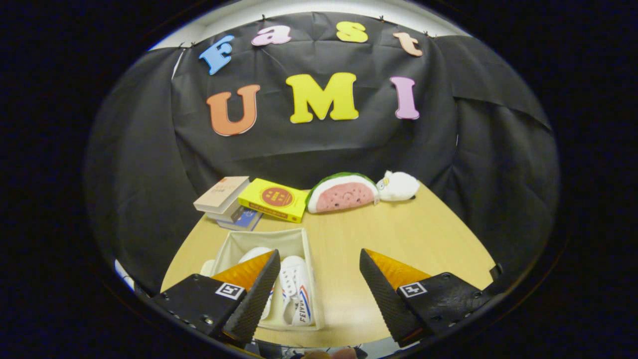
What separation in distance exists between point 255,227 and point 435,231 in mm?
657

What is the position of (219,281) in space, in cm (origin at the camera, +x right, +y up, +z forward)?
(-6.6, -7.3, 6.5)

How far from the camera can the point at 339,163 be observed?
34.84 inches

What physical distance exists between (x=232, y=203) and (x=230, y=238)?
281 mm

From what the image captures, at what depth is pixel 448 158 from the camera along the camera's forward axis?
85.9 cm

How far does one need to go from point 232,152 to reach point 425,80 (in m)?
1.296

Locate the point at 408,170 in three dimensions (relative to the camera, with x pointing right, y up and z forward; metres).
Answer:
(0.542, 0.090, 0.920)

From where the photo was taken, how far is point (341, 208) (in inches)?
24.38

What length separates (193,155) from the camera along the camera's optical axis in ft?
2.476

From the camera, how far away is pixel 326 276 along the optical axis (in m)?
0.354

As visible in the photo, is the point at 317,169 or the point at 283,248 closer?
the point at 283,248

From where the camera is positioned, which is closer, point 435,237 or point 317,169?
point 435,237

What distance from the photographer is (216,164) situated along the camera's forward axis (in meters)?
0.810

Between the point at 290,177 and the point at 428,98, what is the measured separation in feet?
3.384

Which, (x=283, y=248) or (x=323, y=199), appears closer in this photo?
(x=283, y=248)

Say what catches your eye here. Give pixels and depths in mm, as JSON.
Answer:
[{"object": "watermelon-slice plush", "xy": [343, 193], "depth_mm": 594}, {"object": "open cream fabric storage box", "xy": [279, 241], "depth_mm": 332}, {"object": "small white plush", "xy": [399, 186], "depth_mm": 614}, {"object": "yellow book", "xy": [273, 200], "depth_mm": 598}, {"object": "wooden table", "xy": [414, 239], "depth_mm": 426}]

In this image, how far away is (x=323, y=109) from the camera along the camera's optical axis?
29.65 inches

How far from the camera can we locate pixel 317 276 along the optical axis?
35.8 centimetres
